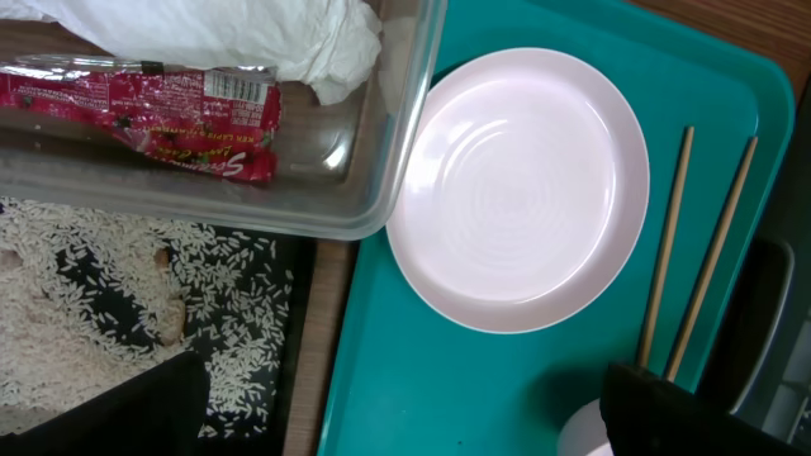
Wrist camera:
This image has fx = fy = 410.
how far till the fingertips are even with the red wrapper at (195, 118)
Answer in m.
0.158 metres
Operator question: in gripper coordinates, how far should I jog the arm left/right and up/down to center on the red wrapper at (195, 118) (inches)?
left by 4.6 inches, up by 1.1 inches
